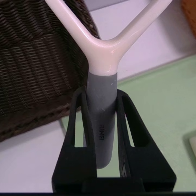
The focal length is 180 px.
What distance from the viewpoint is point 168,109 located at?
1.162ft

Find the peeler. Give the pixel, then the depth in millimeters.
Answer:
(102, 116), 114 millimeters

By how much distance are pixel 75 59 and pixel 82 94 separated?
8.91 inches

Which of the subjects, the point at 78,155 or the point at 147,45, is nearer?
the point at 78,155

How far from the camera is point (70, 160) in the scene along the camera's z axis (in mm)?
71

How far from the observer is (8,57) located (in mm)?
325

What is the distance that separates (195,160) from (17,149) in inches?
13.12

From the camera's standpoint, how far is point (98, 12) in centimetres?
37.9

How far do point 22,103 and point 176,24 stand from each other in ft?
1.195

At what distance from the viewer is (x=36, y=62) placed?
1.083 ft

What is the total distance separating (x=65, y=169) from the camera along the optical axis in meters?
0.067

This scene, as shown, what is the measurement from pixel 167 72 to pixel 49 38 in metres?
0.249

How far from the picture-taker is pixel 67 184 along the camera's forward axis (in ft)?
0.206

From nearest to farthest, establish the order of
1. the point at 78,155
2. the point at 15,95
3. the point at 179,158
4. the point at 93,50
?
1. the point at 78,155
2. the point at 93,50
3. the point at 15,95
4. the point at 179,158

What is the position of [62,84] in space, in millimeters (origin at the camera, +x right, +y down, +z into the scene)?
(-67, -25, 329)

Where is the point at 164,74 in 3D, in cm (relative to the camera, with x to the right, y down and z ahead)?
(13.6, -4.9, 36.8)

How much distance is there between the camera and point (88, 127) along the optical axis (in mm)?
91

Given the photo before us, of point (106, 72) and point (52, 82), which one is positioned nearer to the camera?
point (106, 72)
